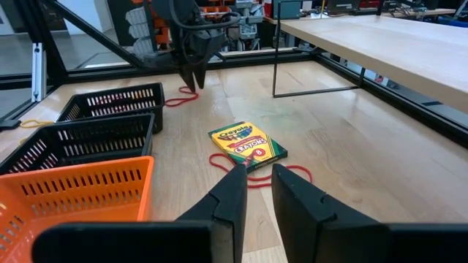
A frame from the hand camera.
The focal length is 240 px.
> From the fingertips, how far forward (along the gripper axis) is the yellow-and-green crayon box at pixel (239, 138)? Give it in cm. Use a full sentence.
Counting only the direction the gripper points, the yellow-and-green crayon box at pixel (239, 138) is ahead of the jaw tips by 23 cm.
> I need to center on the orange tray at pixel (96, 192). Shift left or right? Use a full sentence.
The orange tray at pixel (96, 192) lies to the gripper's left.
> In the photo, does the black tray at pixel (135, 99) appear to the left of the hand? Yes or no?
Yes.
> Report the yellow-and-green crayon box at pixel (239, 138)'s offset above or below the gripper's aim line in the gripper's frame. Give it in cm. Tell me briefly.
Go 8 cm down.
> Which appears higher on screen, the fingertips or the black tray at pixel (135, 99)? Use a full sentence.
In the 2D image, the black tray at pixel (135, 99) appears higher than the fingertips.
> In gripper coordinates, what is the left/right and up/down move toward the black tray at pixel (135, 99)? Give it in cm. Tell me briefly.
The gripper should go 20 cm left and 4 cm down.
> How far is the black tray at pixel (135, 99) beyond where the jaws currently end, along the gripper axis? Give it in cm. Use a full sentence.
In the pointing direction, the distance still to close between the jaws and the black tray at pixel (135, 99) is 35 cm.
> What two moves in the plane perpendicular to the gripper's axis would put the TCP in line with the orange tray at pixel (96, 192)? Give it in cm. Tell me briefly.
Move the gripper 16 cm left and 9 cm down.
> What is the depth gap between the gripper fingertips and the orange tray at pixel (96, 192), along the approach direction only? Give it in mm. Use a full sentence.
The gripper's remaining advance to be level with the orange tray at pixel (96, 192) is 119 mm.
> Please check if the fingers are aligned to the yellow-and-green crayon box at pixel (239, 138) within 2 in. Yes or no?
No.
